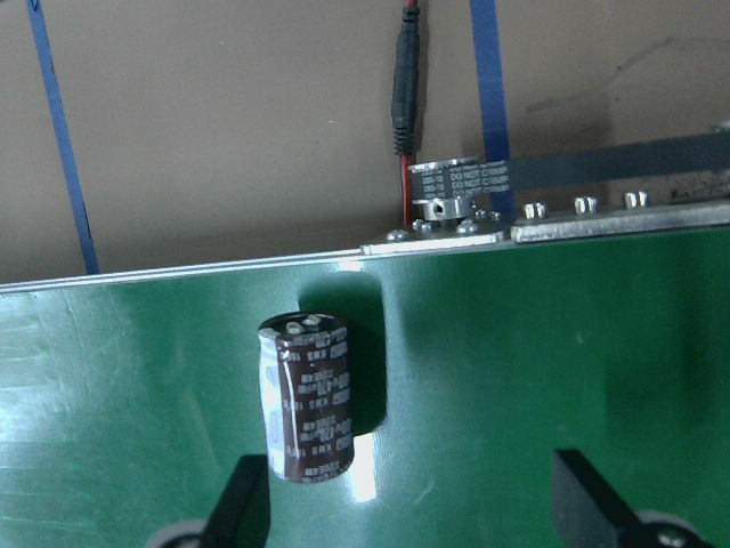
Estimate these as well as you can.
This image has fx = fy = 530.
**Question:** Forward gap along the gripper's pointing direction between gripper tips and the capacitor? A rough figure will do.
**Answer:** 0.01 metres

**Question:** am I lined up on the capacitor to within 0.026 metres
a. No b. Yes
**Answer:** a

